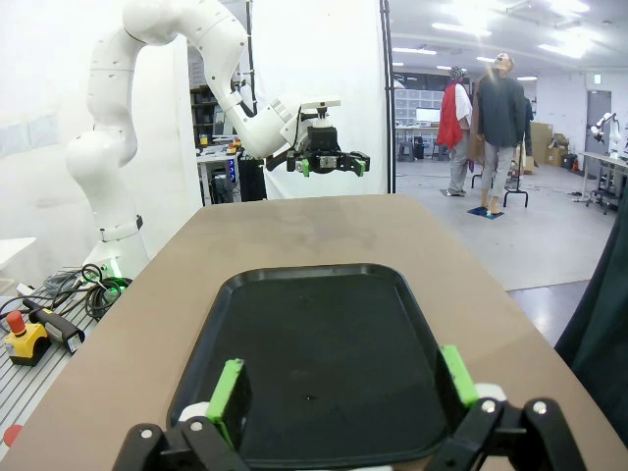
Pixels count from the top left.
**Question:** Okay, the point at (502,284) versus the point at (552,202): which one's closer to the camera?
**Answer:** The point at (502,284).

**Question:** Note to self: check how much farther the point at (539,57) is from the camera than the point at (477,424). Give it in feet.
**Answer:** The point at (539,57) is farther by 16 ft.

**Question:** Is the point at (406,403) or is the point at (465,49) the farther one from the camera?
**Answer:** It's the point at (465,49).

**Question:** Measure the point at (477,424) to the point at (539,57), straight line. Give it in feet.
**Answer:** roughly 24 ft

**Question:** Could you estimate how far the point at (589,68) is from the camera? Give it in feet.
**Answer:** Depth: 15 ft.

